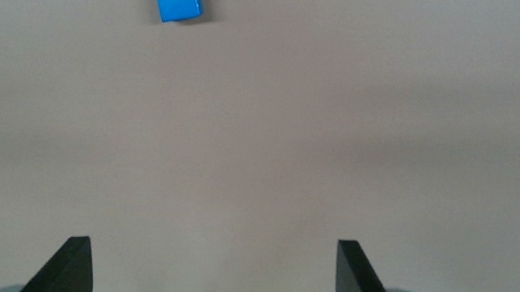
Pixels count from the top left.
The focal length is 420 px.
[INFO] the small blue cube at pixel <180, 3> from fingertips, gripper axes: Left: 0.07 m, up: 0.13 m, forward: 0.38 m.
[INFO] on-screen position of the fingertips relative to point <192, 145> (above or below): Below.
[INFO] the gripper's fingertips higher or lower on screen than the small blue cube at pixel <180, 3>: Lower.
